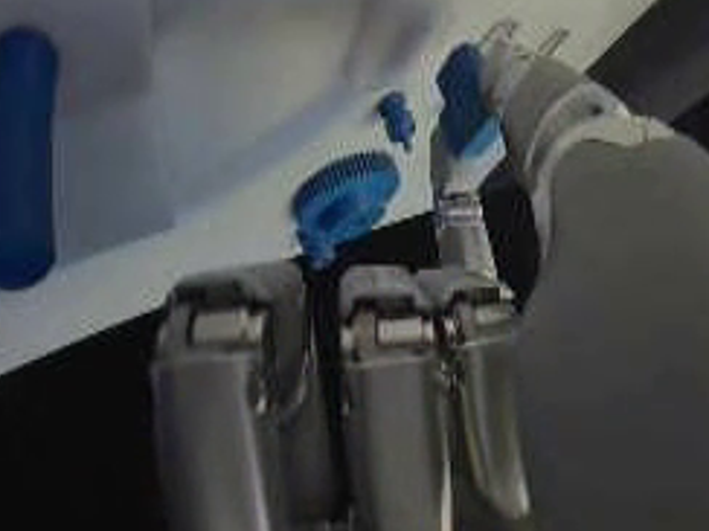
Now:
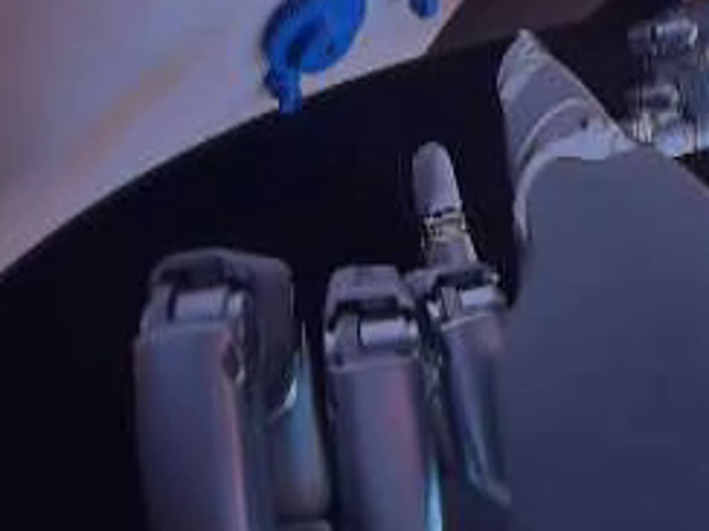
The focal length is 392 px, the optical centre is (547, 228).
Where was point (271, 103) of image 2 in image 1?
[304, 251]
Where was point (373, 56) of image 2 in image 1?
[413, 206]
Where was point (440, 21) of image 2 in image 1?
[484, 174]
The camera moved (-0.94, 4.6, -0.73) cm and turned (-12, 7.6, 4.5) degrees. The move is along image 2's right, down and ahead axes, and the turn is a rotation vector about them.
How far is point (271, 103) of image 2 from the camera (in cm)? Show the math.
In image 1: (304, 251)
Lens distortion: too large to triangulate
Estimated depth ~ 22.4 cm
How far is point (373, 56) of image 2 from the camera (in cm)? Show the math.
In image 1: (413, 206)
Lens distortion: too large to triangulate
Estimated depth ~ 28.7 cm
